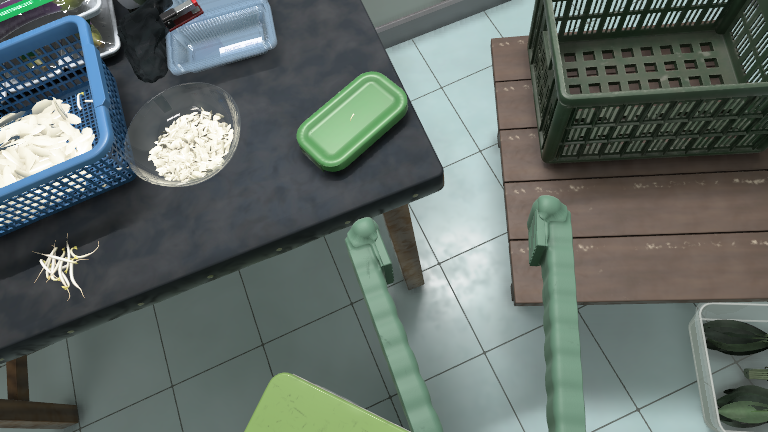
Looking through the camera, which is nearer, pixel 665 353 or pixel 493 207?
pixel 665 353

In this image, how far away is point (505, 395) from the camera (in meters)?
1.300

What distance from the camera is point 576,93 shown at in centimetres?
115.9

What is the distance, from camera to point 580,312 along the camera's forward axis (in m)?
1.356

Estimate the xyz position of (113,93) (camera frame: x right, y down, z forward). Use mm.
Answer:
(-442, -200, 836)

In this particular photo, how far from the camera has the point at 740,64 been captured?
109.3 cm

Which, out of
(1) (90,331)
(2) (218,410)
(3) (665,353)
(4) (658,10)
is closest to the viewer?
(4) (658,10)

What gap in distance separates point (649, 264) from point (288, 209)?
2.309 ft

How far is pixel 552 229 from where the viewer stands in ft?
1.194

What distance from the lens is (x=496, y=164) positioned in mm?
1559

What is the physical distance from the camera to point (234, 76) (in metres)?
0.853

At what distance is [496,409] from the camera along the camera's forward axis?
1290 mm

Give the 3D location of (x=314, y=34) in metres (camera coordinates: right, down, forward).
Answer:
(-0.118, -0.307, 0.866)

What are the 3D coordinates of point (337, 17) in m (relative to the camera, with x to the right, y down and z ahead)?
(-0.079, -0.339, 0.874)

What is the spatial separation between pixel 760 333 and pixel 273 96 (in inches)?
49.89

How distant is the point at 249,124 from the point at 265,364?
0.825 metres

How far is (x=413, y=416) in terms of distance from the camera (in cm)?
30.3

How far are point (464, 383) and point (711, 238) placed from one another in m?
0.666

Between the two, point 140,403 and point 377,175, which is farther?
point 140,403

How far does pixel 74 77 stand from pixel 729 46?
1320mm

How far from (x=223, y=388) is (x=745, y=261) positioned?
1262 millimetres

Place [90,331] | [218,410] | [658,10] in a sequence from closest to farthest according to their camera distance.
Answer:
[658,10], [218,410], [90,331]

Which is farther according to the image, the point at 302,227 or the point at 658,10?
the point at 658,10
